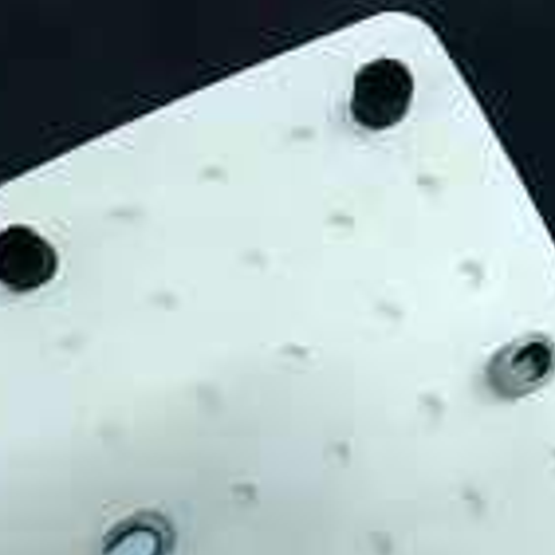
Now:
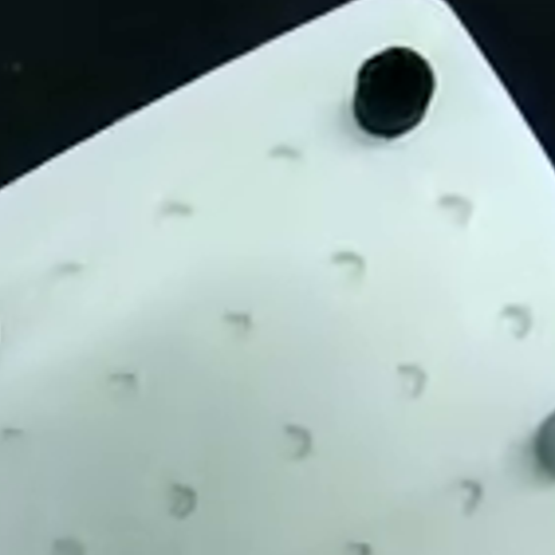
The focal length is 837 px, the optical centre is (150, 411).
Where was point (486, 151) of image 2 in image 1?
[454, 142]
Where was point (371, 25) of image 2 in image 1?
[369, 41]
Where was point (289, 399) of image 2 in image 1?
[292, 325]
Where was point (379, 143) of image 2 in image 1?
[371, 132]
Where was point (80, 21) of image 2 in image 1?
[140, 24]
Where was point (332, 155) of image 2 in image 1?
[335, 139]
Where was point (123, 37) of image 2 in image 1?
[174, 39]
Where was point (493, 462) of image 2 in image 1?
[453, 384]
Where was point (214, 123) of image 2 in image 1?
[244, 110]
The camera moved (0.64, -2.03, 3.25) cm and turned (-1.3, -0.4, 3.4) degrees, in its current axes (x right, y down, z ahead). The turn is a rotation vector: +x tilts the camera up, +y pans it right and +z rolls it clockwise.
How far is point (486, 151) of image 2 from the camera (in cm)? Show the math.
Match in image 1: (454, 142)
Lens distortion: too large to triangulate
Estimated depth ≈ 12.3 cm
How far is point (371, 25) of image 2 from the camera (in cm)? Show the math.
Match in image 1: (369, 41)
Lens distortion: too large to triangulate
Estimated depth ≈ 12.6 cm
